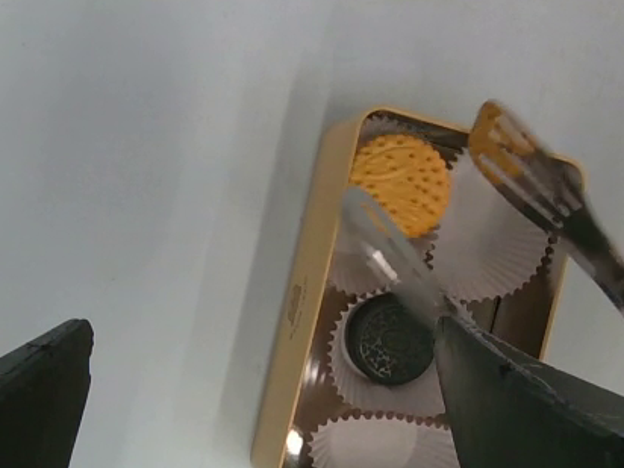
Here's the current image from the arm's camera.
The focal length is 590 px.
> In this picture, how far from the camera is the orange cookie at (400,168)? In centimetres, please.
Along the camera's viewing axis, the orange cookie at (400,168) is 27.6 centimeters out.
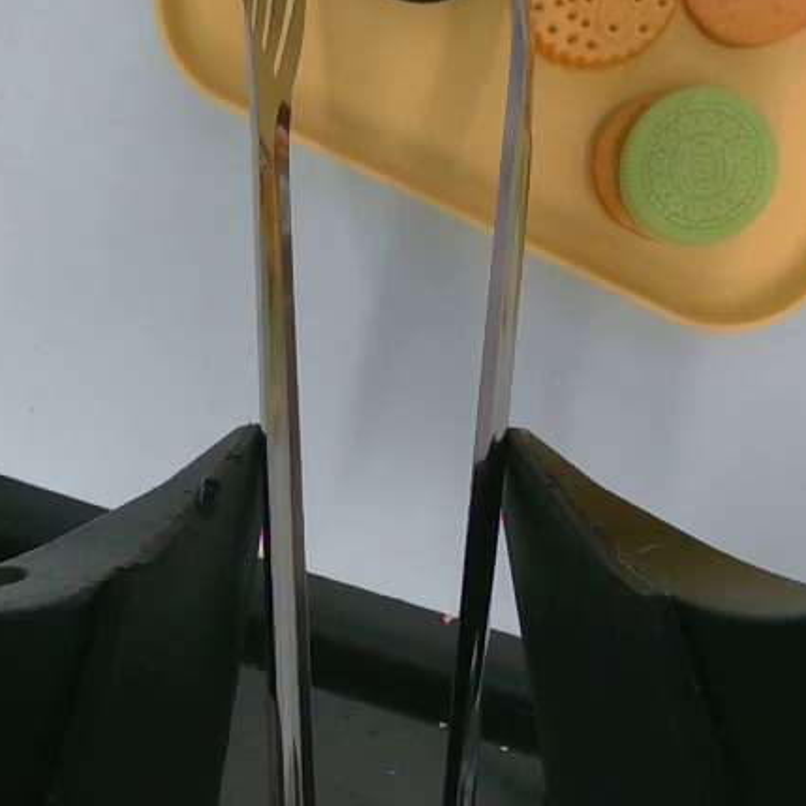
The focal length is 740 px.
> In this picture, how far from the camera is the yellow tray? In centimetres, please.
Along the camera's viewing axis, the yellow tray is 22.5 centimeters out.
